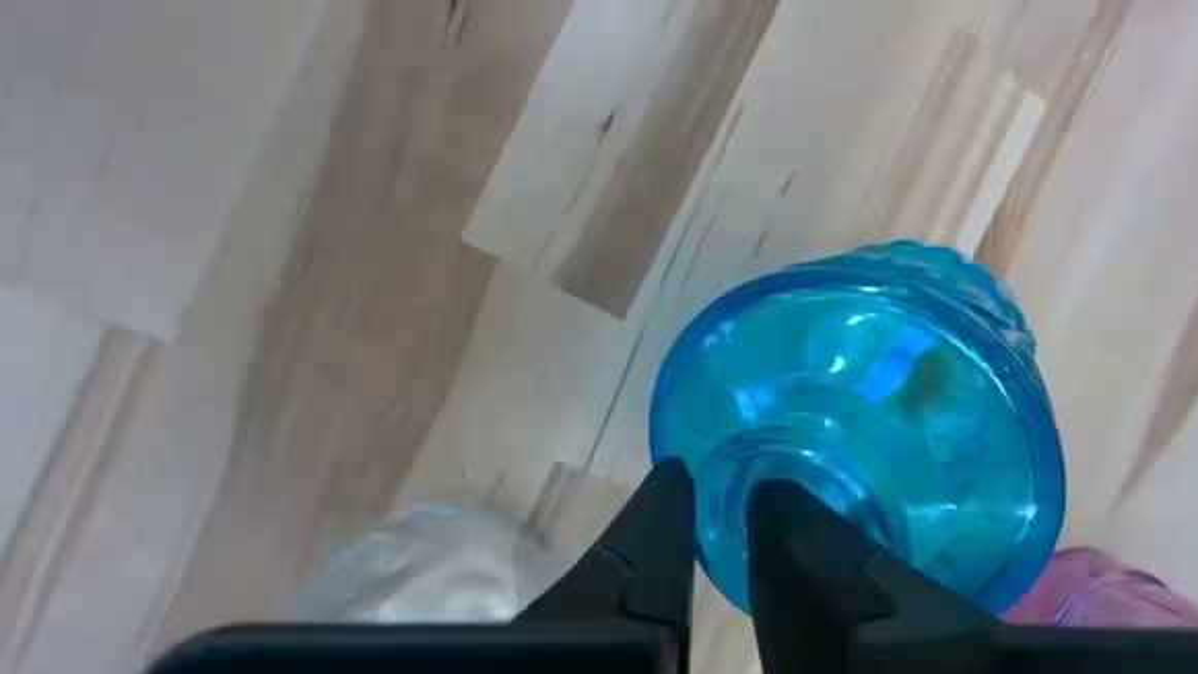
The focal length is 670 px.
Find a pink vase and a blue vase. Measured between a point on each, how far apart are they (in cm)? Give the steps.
Pink vase: pixel (1093, 590), depth: about 21.4 cm
Blue vase: pixel (850, 384), depth: about 10.8 cm
Difference across the image: about 12.8 cm
Depth difference = 21.4 - 10.8 = 10.6 cm
Total distance = sqrt(difference across the image^2 + depth difference^2) = sqrt(12.8^2 + 10.6^2) = 16.6 cm
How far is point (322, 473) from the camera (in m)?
0.154
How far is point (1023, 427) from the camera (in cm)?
10.6
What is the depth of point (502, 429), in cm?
16.5
